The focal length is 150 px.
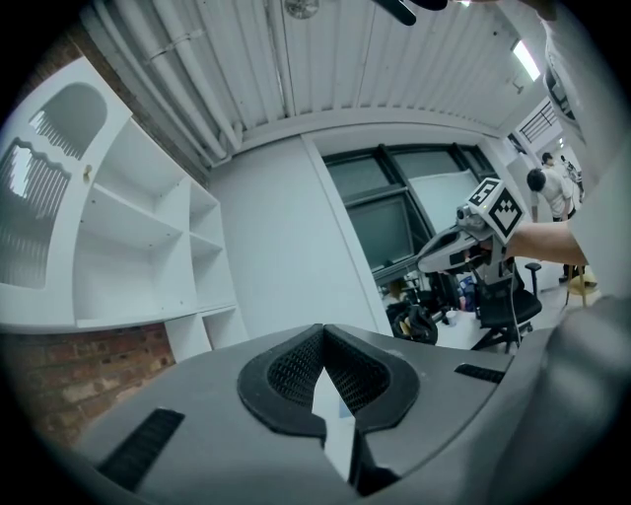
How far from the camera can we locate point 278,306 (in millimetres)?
1017

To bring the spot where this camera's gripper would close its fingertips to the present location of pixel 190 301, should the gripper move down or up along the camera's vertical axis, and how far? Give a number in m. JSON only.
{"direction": "down", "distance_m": 0.125}

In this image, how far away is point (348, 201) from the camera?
4.673 feet

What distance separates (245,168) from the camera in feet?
4.142

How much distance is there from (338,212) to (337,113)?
1225mm

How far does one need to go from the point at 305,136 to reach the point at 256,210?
0.949m

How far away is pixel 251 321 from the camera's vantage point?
0.992 m

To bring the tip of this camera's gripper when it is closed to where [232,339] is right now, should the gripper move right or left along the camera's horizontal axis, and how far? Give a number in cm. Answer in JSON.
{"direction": "left", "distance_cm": 46.2}

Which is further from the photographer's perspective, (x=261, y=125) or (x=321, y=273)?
(x=261, y=125)

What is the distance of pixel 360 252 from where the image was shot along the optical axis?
1.098 metres

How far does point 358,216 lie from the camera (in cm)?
154.7

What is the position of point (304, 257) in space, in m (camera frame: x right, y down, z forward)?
(-0.104, 0.043, 1.088)

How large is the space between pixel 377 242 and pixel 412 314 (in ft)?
2.744

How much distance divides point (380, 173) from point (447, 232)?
1882 millimetres

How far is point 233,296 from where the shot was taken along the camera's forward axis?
71.0cm

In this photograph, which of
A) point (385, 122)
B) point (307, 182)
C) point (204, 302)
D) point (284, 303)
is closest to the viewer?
point (204, 302)

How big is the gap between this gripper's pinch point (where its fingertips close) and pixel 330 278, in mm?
963

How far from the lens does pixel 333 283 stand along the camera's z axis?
1053 millimetres

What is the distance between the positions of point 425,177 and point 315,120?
154.9 cm

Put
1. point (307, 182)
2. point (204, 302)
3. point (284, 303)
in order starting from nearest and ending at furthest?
1. point (204, 302)
2. point (284, 303)
3. point (307, 182)

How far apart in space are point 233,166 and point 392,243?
6.370 ft

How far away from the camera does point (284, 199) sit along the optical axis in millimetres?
1186

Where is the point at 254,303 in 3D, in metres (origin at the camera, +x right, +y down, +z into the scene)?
(-0.467, 0.377, 1.018)

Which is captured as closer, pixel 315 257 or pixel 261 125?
pixel 315 257

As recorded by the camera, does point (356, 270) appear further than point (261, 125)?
No

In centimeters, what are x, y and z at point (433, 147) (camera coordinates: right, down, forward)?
(187.6, -171.2, 177.3)

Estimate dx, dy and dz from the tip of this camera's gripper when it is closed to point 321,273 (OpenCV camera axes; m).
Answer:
(0.018, 0.103, 0.956)
